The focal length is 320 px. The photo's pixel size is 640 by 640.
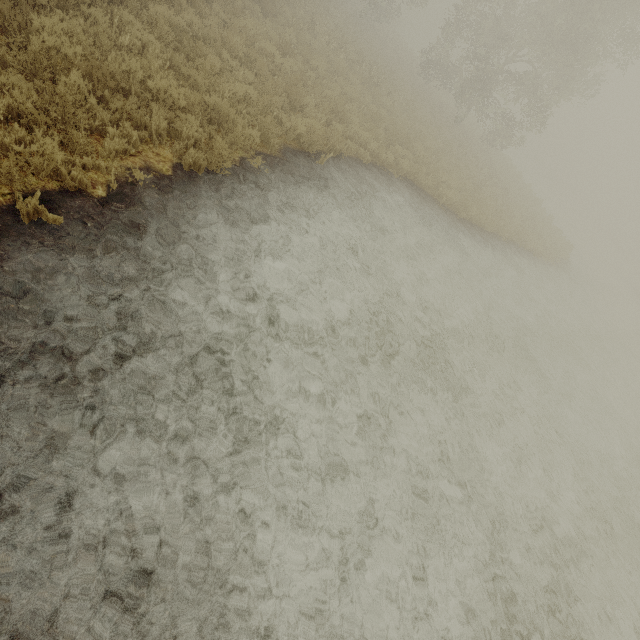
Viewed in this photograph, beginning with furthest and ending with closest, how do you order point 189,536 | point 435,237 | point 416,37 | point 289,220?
1. point 416,37
2. point 435,237
3. point 289,220
4. point 189,536

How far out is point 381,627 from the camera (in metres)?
3.99

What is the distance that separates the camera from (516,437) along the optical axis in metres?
7.93

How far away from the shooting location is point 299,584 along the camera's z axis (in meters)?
3.76

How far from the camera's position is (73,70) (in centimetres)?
498

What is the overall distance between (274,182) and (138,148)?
9.75ft

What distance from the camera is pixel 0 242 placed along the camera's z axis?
377cm

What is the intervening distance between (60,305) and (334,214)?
650 cm

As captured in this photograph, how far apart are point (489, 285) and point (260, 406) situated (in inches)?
434

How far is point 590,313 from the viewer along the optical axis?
63.8ft

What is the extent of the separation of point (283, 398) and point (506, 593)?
16.3 ft

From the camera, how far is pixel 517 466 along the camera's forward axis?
732 centimetres

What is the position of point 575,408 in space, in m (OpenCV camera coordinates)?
(8.65, 3.00, 10.84)

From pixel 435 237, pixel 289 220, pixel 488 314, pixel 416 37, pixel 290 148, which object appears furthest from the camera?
pixel 416 37

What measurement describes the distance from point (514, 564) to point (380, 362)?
4244 mm

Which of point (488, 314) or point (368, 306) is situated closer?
point (368, 306)

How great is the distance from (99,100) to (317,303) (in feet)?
17.3

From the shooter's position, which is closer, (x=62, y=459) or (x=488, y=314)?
(x=62, y=459)

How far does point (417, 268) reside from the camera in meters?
9.77

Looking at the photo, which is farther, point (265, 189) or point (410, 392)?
point (265, 189)

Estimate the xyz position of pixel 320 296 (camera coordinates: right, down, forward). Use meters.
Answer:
(0.01, -0.49, 6.62)

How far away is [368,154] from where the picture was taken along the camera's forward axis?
37.2 feet

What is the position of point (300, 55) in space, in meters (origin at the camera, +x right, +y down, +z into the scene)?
(-0.81, -10.95, 13.25)
